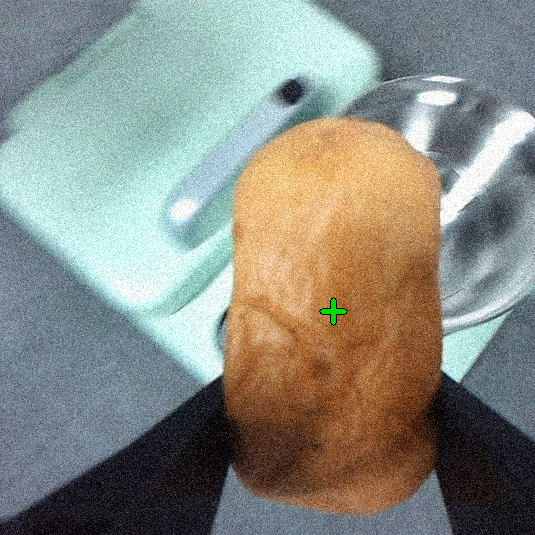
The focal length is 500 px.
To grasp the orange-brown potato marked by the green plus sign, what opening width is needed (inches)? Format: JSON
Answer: {"estimate_in": 1.8}
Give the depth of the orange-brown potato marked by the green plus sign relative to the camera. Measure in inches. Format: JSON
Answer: {"estimate_in": 3.7}
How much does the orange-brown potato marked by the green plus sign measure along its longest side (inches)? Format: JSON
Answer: {"estimate_in": 3.3}
